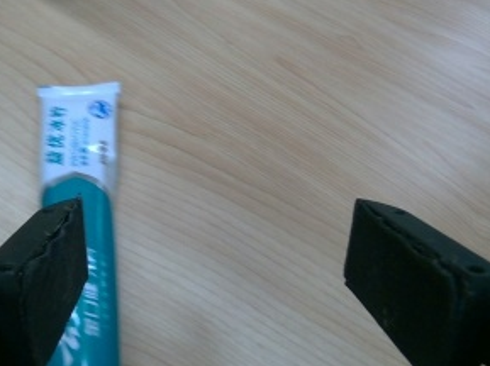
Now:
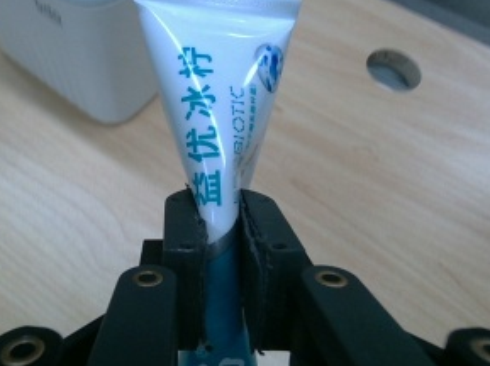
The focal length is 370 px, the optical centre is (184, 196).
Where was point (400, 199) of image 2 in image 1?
[386, 84]
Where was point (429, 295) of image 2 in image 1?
[418, 169]
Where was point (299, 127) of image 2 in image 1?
[282, 14]
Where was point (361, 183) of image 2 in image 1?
[347, 67]
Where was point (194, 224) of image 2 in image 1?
on the gripper
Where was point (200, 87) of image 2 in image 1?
moved
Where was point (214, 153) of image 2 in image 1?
moved
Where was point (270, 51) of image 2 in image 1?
moved
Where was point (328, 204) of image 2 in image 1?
[314, 82]
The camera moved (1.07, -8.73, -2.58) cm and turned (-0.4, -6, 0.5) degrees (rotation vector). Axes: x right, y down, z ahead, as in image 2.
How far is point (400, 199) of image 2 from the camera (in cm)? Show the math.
Same point in image 1: (386, 84)
Lens distortion: small
Corrected for the turn = (386, 84) rotated by (0.4, 6, -0.5) degrees = (439, 72)
Shift in y = 72 - 199 = -127 px
Pixels from centre = 72 - 196 = -124 px
Depth = (focal length · move down - pixels from centre · move ahead) / shift = (370 · (-8.73) - (-124) · (-2.58)) / (-127) = (-3230.1 - 319.92) / (-127) = -3550.02 / (-127) = 28.0 cm
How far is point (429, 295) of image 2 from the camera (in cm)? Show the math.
Same point in image 1: (418, 169)
Lens distortion: small
Corrected for the turn = (418, 169) rotated by (0.4, 6, -0.5) degrees = (476, 162)
Shift in y = 162 - 295 = -133 px
Pixels from centre = 162 - 196 = -34 px
Depth = (focal length · move down - pixels from centre · move ahead) / shift = (370 · (-8.73) - (-34) · (-2.58)) / (-133) = (-3230.1 - 87.72) / (-133) = -3317.82 / (-133) = 24.9 cm
